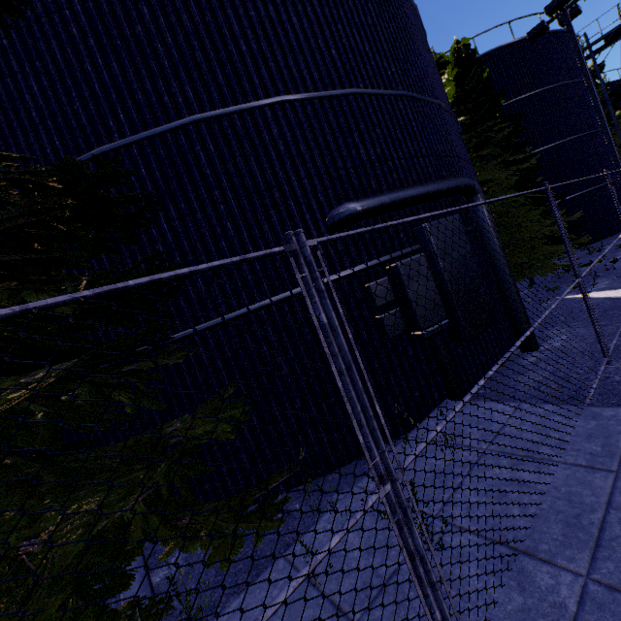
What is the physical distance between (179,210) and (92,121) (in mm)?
1869

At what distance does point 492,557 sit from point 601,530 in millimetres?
986

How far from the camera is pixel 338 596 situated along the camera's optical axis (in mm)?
2814

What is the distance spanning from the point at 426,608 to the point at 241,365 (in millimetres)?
3672

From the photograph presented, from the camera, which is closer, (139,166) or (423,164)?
(139,166)

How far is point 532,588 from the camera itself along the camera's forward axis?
7.57 ft

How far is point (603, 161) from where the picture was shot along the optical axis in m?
18.2

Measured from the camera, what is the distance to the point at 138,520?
228 cm

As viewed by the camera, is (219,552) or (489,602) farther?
(489,602)

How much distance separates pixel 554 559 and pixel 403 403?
299cm

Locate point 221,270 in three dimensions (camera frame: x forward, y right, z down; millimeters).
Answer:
(4922, -1407, -638)

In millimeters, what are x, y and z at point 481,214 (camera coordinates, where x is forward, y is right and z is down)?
(6590, 3635, -2028)

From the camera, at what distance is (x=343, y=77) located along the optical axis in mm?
5680

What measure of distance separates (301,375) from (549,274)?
14.4 m

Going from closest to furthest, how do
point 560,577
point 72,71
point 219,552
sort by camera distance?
point 219,552 < point 560,577 < point 72,71

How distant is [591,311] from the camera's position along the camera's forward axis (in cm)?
508

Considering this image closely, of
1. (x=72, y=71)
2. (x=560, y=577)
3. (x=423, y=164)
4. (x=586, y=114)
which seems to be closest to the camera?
(x=560, y=577)

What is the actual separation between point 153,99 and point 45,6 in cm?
209

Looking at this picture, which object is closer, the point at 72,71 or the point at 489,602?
the point at 489,602

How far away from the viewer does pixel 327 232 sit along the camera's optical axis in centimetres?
524

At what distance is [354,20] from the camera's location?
6059mm

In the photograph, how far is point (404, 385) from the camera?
17.8ft

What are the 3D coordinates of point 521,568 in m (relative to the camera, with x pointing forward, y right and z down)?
(2.47, 1.68, 2.05)
